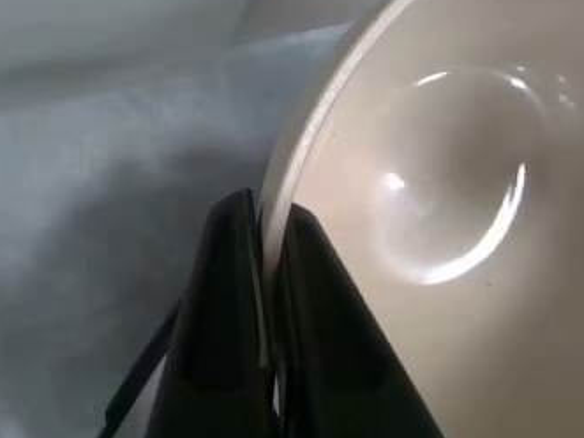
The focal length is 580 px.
Estimate depth: the surface at (344,207). In millimetres, please. No need to be exact.
169 mm
Report the depth value at the surface at (184,207). In millimetres, please. No need to be exact.
647 mm
Between the surface at (184,207) and the surface at (387,143), how far is it, in millimetres? No need to be exact.
499 mm
Could you check which is nearer to the camera, the surface at (528,385) or the surface at (22,292)?
the surface at (528,385)
Which is closer to the camera if you compare the surface at (157,195) and the surface at (387,143)?
the surface at (387,143)
Give the depth of the surface at (449,407) relative to the camera. In millimetres, please. No need to be exact.
181 mm
What distance is there between the surface at (157,195) and the surface at (528,385), in millimetres? No need to be exact.
506 mm
